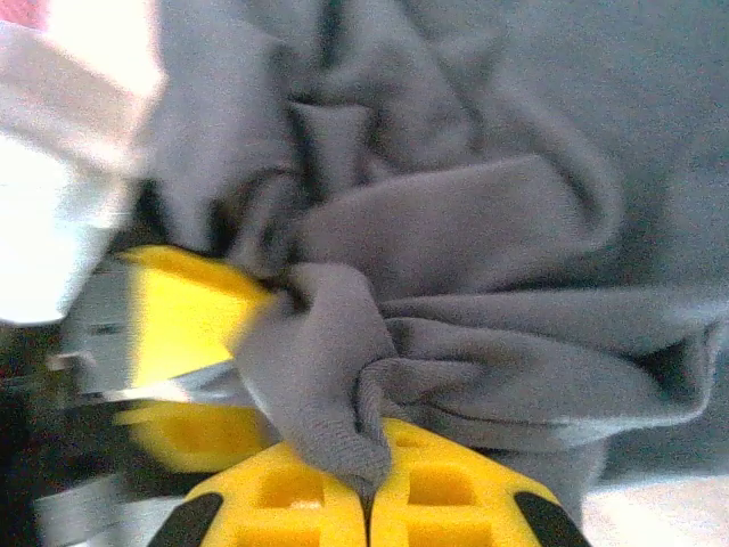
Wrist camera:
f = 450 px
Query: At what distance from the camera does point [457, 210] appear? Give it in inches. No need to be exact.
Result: 5in
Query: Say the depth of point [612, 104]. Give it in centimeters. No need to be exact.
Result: 12cm
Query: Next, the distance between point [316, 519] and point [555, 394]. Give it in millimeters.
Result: 68mm
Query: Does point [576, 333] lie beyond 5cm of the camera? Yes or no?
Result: yes
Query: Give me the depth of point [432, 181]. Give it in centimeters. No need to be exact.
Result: 14cm
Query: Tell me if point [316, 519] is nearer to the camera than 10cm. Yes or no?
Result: yes
